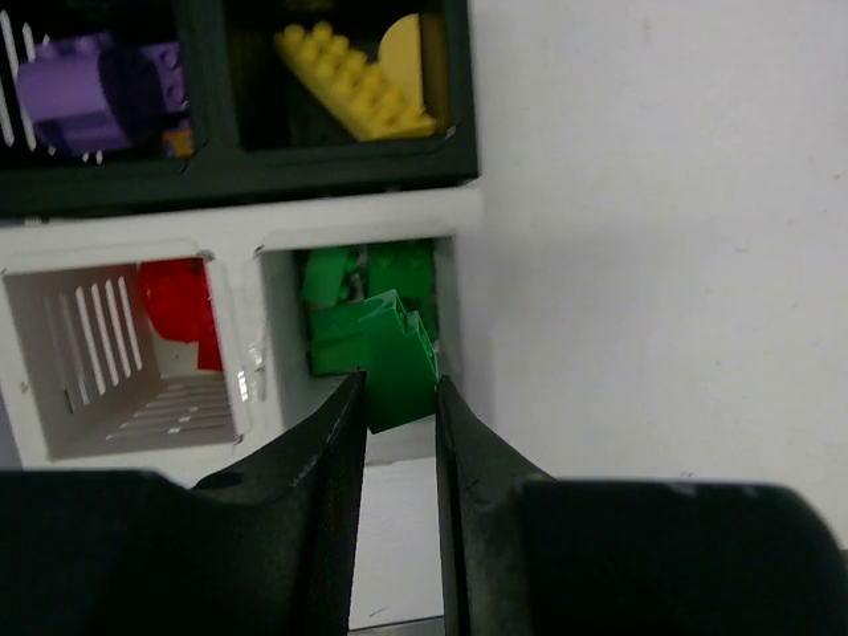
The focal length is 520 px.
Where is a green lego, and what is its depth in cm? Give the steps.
Location: (402, 380)
Edge pixels: (369, 362), (435, 358)
Apparent size = sqrt((435 - 369)^2 + (362 - 358)^2) = 66 px
Physical size ≈ 1.8 cm
Distance = focal length * physical size / apparent size = 520 * 1.8 / 66 = 14.2 cm
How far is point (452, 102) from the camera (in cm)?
18.7
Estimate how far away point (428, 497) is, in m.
0.360
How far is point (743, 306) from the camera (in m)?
0.351
